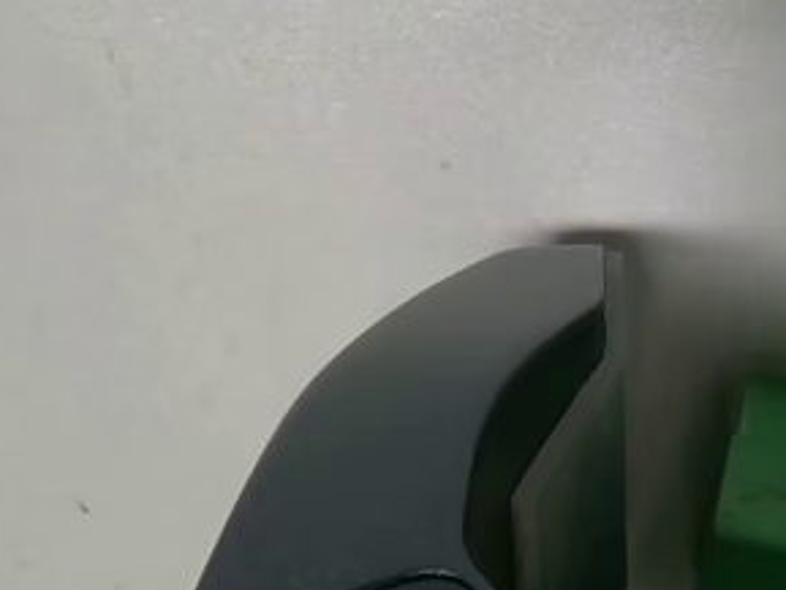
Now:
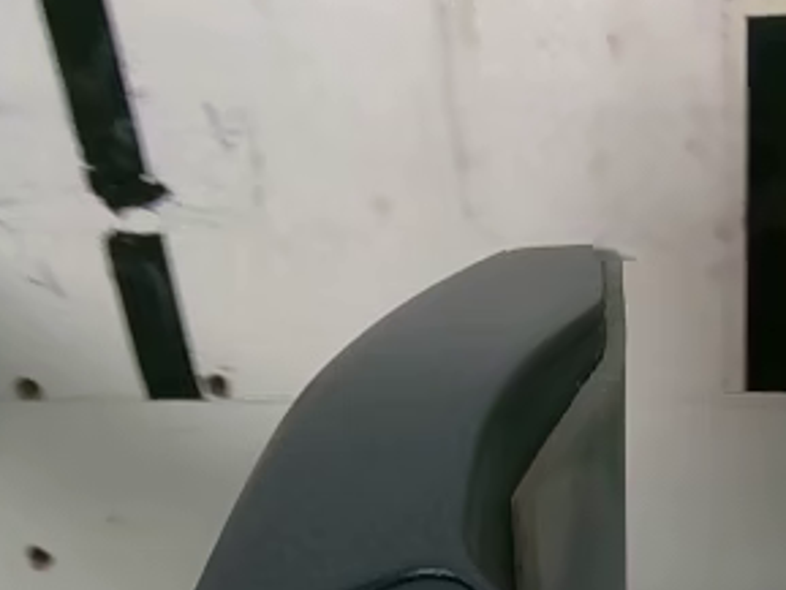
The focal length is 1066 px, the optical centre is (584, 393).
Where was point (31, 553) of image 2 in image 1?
out of view
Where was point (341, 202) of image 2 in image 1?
out of view
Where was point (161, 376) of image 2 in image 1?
out of view
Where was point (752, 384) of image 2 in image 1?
out of view
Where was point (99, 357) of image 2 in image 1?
out of view
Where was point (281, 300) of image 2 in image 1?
out of view
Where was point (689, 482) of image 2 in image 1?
out of view
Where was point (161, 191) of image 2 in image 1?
out of view
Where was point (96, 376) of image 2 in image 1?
out of view
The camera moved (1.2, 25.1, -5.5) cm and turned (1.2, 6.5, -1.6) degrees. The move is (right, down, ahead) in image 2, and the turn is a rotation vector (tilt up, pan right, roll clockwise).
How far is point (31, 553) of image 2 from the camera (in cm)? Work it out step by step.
Match in image 1: out of view, so can't triangulate
Estimated depth ≈ 37.3 cm
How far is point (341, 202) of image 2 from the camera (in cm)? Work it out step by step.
Match in image 1: out of view, so can't triangulate
Estimated depth ≈ 30.5 cm
